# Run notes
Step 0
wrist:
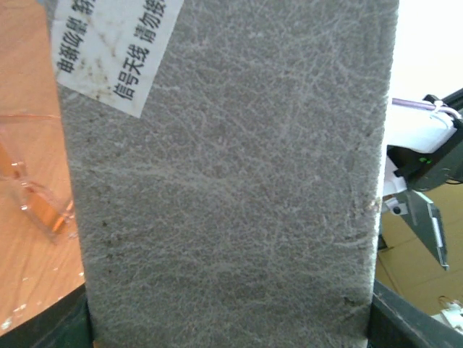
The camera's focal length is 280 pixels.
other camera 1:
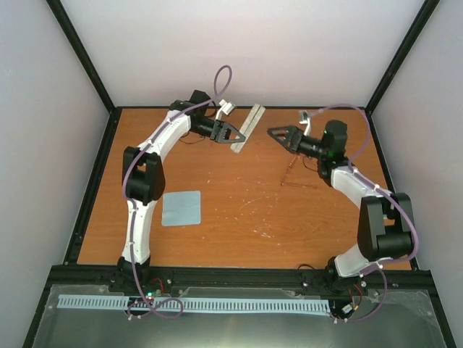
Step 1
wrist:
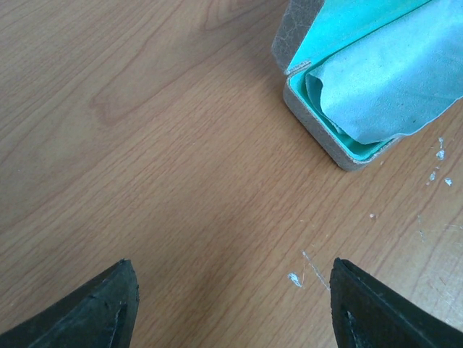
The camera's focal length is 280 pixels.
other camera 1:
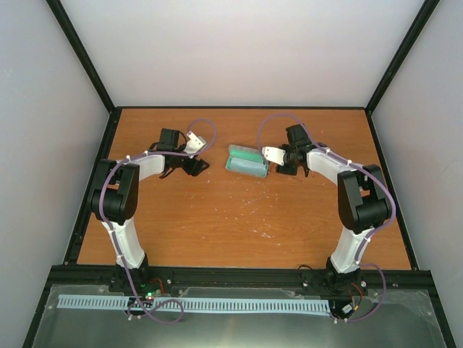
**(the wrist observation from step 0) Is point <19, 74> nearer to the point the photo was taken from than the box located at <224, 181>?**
Nope

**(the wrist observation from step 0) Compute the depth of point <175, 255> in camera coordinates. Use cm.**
6.1 centimeters

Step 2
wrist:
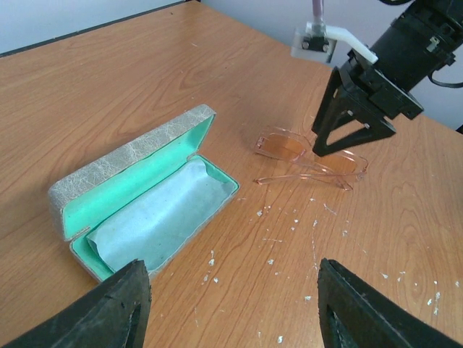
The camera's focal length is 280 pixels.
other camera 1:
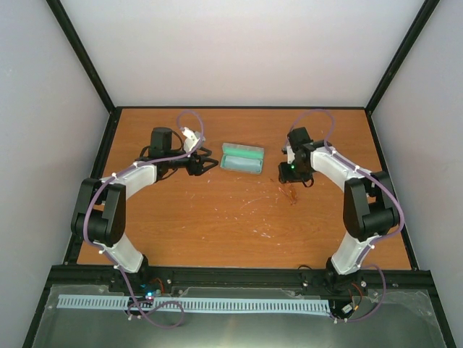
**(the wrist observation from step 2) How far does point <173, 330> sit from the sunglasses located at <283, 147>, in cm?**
27.3 centimeters

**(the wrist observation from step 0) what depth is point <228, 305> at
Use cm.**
6.4 centimeters

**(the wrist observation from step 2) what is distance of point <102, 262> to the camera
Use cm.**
22.6 centimeters

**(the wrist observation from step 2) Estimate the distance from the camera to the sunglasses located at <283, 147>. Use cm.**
40.3 centimeters

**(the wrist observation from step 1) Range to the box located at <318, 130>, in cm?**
15.6 centimeters

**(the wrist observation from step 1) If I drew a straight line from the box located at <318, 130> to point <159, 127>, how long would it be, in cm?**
9.1 centimeters

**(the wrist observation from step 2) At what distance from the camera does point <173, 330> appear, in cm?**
21.5 centimeters

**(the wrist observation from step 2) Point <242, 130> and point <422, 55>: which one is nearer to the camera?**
Point <422, 55>

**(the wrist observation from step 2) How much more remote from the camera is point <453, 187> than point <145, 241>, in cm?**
21.3 centimeters

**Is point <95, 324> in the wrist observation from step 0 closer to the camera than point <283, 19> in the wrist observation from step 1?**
Yep

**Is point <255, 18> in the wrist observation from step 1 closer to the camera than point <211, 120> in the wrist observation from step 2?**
Yep

